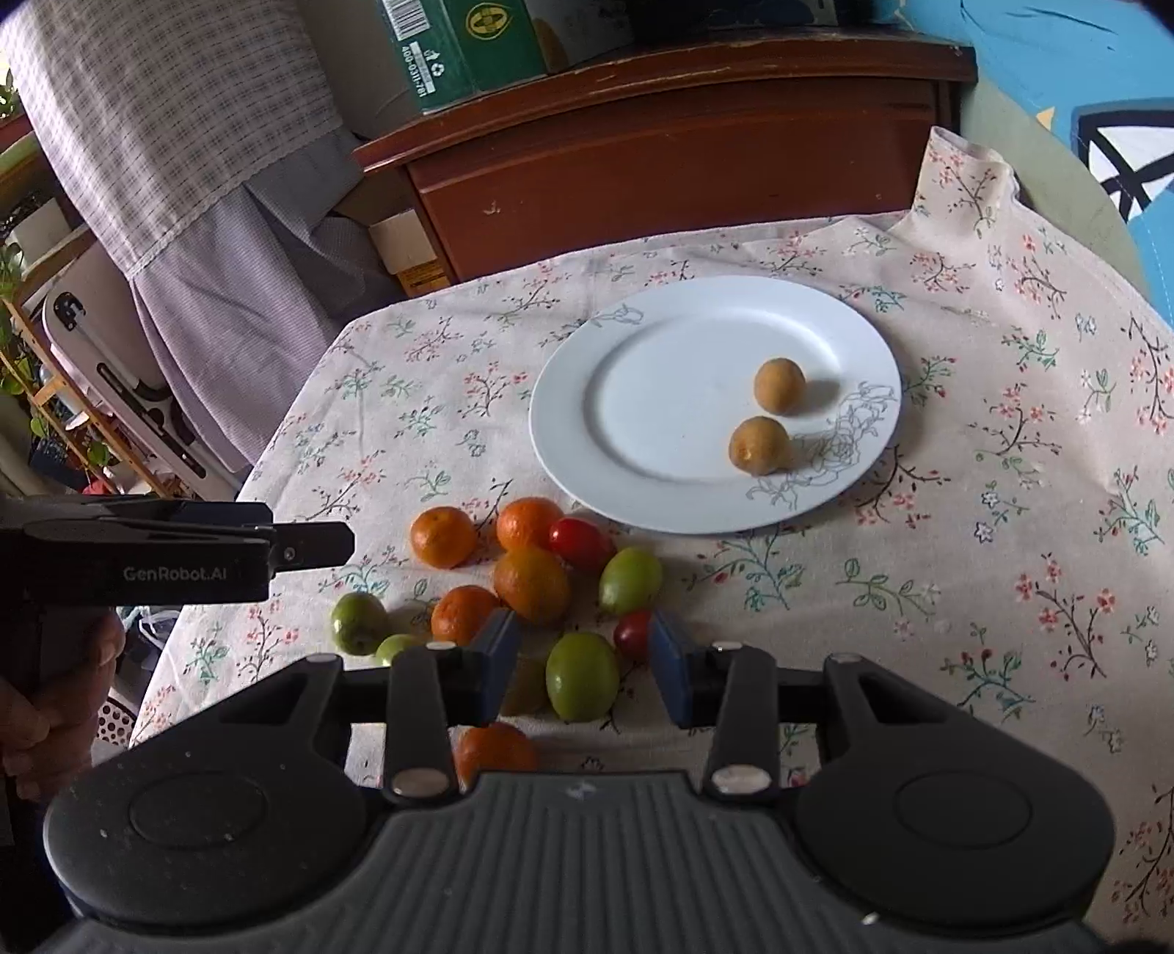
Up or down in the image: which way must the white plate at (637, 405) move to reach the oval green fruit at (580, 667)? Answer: down
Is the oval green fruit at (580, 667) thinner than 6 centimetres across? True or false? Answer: true
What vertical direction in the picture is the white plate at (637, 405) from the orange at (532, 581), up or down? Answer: up
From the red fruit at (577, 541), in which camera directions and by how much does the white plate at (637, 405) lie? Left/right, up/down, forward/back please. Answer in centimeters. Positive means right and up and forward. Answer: 3.4, 7.0, 7.1
